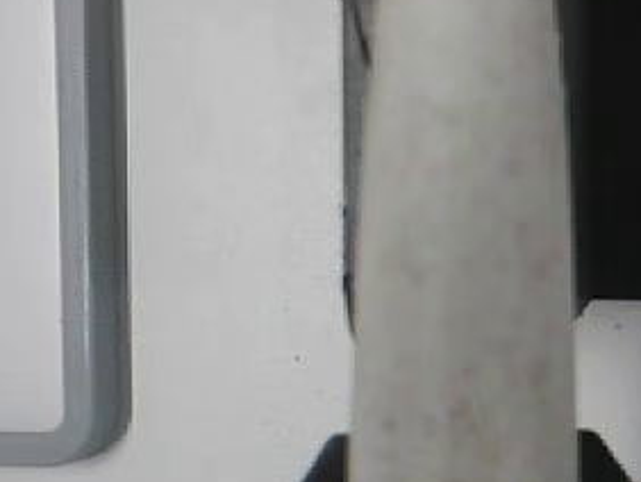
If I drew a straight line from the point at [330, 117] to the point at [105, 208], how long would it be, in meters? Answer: 0.053 meters
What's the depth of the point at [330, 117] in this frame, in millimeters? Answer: 241 millimeters
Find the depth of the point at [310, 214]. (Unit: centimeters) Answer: 24.3 centimeters
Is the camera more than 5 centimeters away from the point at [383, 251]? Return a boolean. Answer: true
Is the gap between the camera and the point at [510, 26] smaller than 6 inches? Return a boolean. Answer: true
